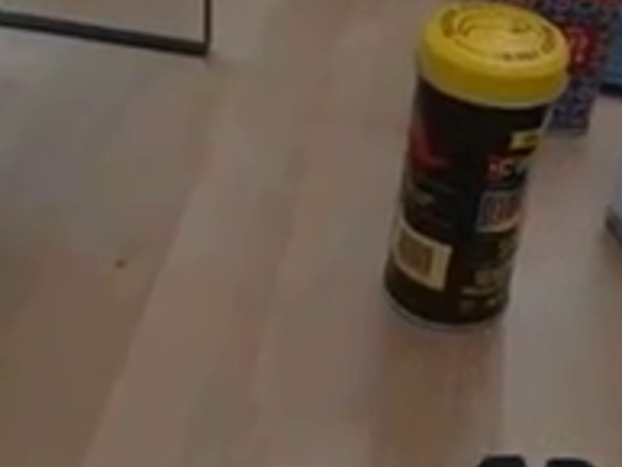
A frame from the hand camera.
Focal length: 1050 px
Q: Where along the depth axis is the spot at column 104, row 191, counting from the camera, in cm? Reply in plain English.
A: The spot at column 104, row 191 has a depth from the camera of 43.3 cm.
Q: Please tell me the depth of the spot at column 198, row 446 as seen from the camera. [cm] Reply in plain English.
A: The distance from the camera to the spot at column 198, row 446 is 33.3 cm.
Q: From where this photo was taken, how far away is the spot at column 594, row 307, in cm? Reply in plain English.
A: Looking through the camera, the spot at column 594, row 307 is about 39.9 cm away.
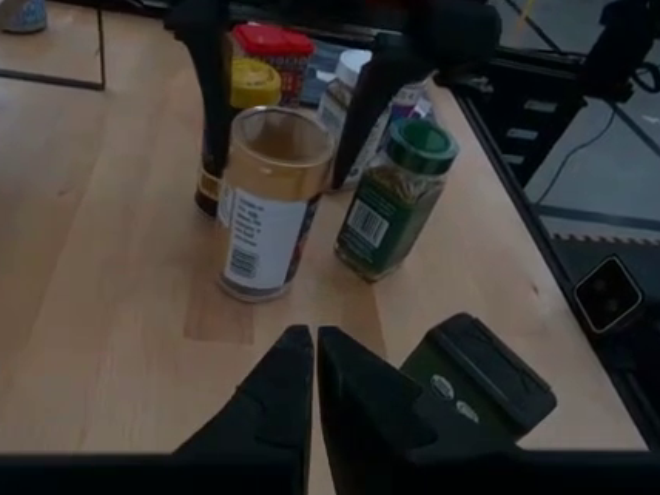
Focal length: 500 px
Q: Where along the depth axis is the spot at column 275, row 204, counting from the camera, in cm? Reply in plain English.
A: The spot at column 275, row 204 has a depth from the camera of 26.8 cm.
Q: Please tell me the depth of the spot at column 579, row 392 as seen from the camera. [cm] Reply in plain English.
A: The distance from the camera to the spot at column 579, row 392 is 34.7 cm.
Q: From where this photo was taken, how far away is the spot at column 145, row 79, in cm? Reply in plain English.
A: Looking through the camera, the spot at column 145, row 79 is about 49.2 cm away.
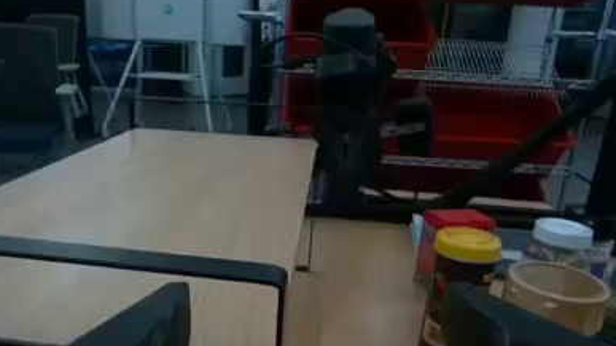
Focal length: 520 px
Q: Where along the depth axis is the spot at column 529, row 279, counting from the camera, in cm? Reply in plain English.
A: The spot at column 529, row 279 has a depth from the camera of 33.4 cm.
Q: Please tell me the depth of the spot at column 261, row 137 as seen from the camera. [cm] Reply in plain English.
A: The distance from the camera to the spot at column 261, row 137 is 53.8 cm.
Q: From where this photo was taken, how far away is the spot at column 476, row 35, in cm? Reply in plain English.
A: Looking through the camera, the spot at column 476, row 35 is about 218.6 cm away.
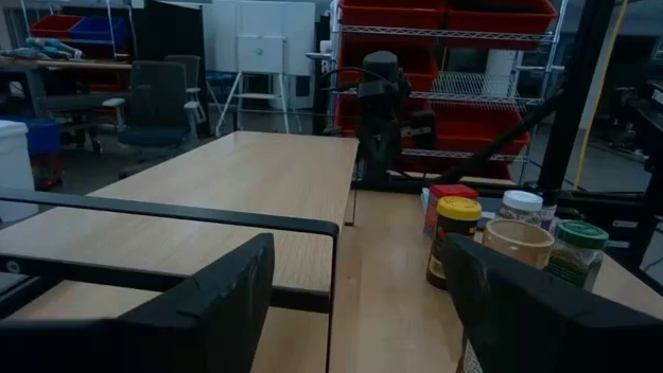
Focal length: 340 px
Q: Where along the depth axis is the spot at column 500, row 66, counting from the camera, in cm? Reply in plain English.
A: The spot at column 500, row 66 has a depth from the camera of 211.0 cm.
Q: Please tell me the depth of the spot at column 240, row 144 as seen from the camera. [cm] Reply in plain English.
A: The distance from the camera to the spot at column 240, row 144 is 46.1 cm.
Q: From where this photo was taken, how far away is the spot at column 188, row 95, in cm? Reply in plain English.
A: Looking through the camera, the spot at column 188, row 95 is about 303.5 cm away.
